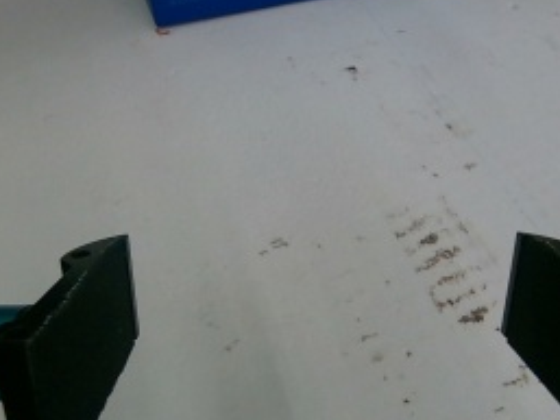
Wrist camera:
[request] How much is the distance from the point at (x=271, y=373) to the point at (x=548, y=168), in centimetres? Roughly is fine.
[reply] They're about 20 cm apart.
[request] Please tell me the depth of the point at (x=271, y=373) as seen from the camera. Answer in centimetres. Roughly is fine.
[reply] Looks like 21 cm.
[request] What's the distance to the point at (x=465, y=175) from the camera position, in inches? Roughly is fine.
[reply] Roughly 11 in.
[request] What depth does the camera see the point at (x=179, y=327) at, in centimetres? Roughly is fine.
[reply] Roughly 22 cm from the viewpoint.
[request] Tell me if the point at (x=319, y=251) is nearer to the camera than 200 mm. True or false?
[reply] False.
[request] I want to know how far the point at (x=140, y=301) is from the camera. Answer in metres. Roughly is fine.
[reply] Estimated at 0.23 m.
